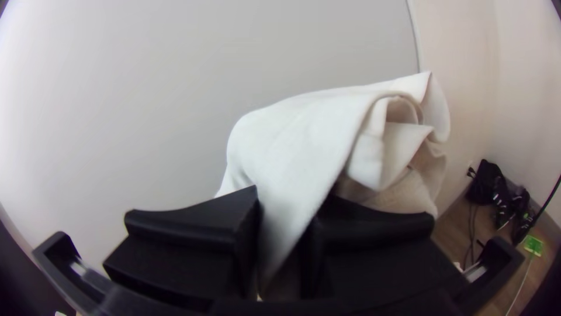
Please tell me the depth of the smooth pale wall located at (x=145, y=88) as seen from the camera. ~0.245 meters
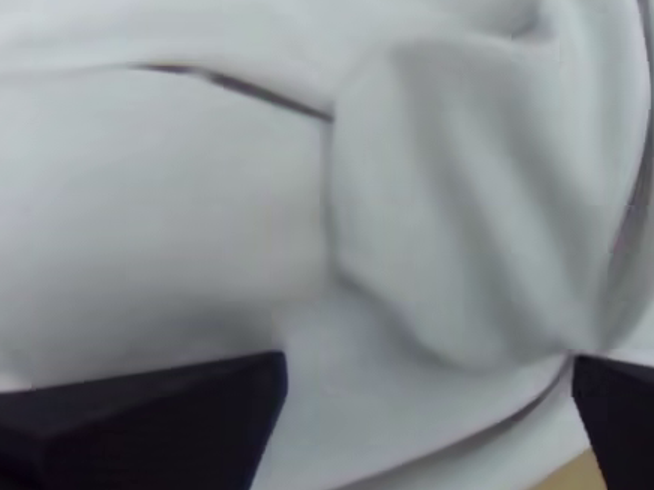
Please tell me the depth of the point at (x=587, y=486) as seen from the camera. ~0.201 meters
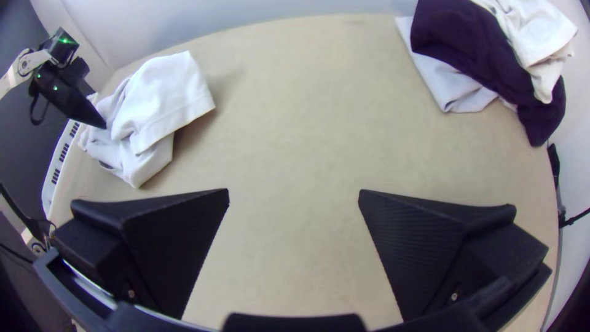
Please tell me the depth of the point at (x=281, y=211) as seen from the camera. ~0.197 meters
